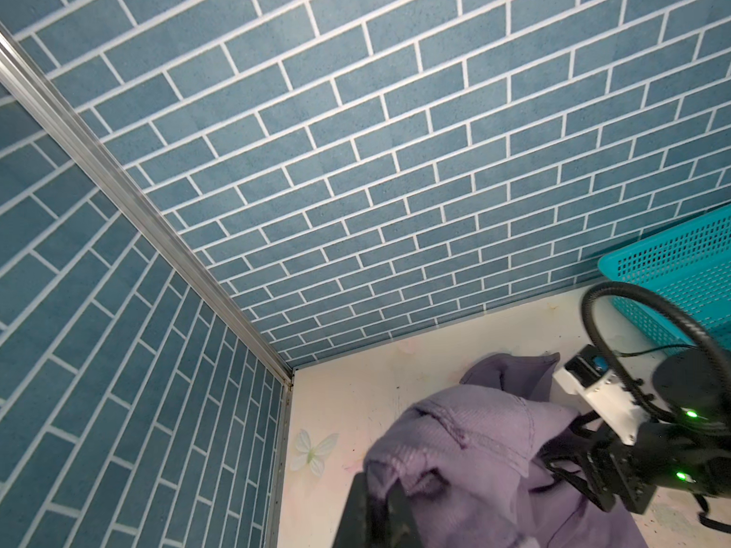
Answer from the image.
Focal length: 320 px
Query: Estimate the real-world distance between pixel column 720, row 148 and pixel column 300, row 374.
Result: 38.5in
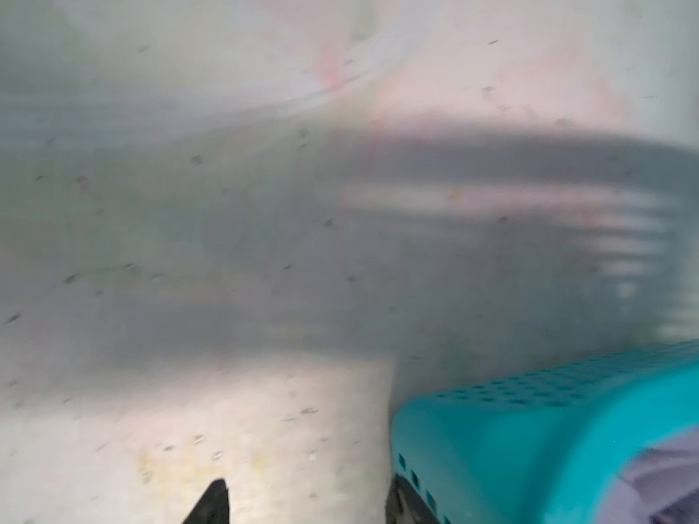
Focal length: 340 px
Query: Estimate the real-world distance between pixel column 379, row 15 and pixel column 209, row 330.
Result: 6.2in
